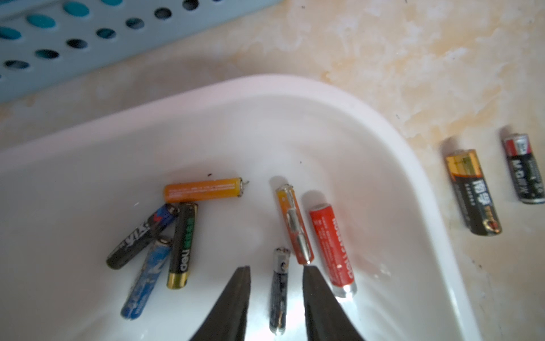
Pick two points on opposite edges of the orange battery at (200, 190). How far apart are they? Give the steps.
Actual size ≈ 4.6 cm
Edges: (163, 194), (243, 186)
Size in the image = √((243 − 163)² + (194 − 186)²) = 80 px
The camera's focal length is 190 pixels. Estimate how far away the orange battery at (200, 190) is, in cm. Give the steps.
Distance from the camera = focal length × actual size ÷ size in the image = 190 × 4.6 ÷ 80 = 10.9 cm
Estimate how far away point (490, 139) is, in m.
0.131
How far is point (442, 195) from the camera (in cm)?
12.8
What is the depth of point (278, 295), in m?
0.112
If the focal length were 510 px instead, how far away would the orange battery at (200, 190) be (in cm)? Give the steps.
Distance from the camera = focal length × actual size ÷ size in the image = 510 × 4.6 ÷ 80 = 29.3 cm
